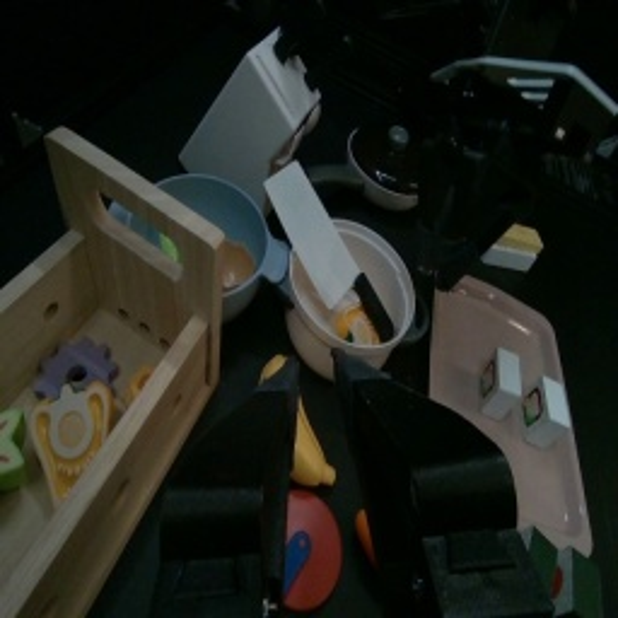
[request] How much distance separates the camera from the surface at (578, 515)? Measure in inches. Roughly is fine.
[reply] 12
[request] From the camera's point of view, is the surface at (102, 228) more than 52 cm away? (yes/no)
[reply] no
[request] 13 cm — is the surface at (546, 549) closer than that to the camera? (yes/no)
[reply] no
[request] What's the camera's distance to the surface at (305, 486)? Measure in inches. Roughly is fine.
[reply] 11
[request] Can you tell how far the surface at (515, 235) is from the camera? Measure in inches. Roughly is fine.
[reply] 18
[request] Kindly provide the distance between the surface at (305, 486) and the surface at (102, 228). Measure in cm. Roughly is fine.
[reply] 20
